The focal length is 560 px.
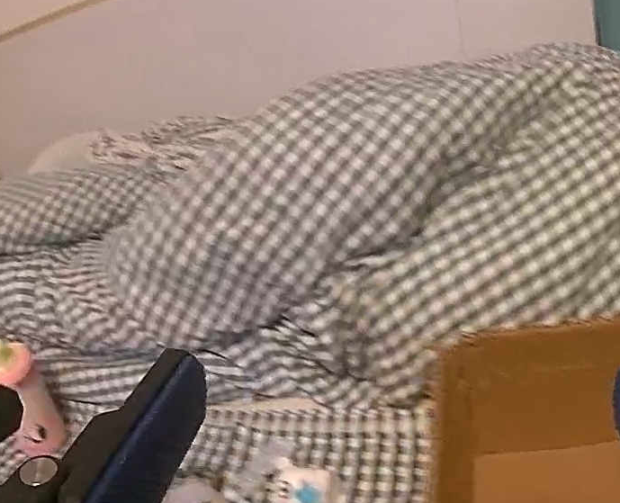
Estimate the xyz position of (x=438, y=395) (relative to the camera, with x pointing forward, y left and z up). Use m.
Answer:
(0.379, -0.088, -0.103)

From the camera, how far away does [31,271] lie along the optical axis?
0.737 m

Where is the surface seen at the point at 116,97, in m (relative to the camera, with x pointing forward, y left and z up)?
(1.515, 0.578, 0.430)

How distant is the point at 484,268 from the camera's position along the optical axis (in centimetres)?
50.8

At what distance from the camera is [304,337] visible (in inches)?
24.58

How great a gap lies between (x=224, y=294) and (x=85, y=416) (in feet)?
0.978

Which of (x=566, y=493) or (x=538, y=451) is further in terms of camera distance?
(x=538, y=451)

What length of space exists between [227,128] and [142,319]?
545 mm

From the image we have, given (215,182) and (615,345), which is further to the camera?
(215,182)

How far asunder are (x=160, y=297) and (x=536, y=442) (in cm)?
42.7

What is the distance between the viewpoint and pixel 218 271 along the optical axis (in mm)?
596

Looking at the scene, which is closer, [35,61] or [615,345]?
[615,345]

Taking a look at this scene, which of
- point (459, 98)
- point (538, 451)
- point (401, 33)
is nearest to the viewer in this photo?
point (538, 451)

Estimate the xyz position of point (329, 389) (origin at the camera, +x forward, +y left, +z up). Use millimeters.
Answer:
(633, -20, -160)

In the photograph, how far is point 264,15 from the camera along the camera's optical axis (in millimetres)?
1314

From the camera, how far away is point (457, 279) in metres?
0.517

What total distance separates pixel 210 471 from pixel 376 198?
34.4 centimetres

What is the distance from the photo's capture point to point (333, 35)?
129.5cm

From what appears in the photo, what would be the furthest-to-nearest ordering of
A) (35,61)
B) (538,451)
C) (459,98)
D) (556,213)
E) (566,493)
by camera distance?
(35,61) > (459,98) > (556,213) > (538,451) > (566,493)

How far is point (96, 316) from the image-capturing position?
2.156 feet

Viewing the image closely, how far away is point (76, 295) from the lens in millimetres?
677

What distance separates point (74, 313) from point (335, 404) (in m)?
0.348

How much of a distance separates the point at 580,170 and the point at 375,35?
2.925 feet
